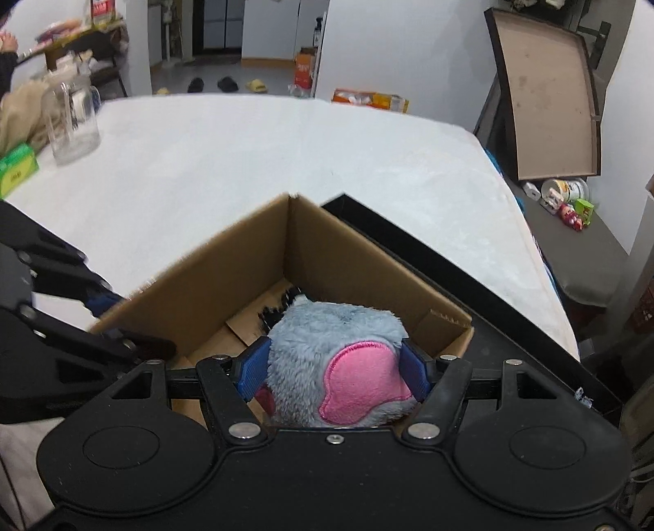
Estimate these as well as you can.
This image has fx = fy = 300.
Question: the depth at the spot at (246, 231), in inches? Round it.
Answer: The spot at (246, 231) sits about 7 inches away.

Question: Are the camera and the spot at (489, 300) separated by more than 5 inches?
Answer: yes

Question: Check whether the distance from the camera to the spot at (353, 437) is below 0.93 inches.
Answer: no

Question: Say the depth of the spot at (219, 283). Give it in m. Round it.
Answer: Somewhere near 0.20 metres.

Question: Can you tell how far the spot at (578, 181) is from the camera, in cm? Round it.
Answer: About 59 centimetres.

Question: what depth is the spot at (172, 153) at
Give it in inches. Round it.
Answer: It's roughly 16 inches from the lens.

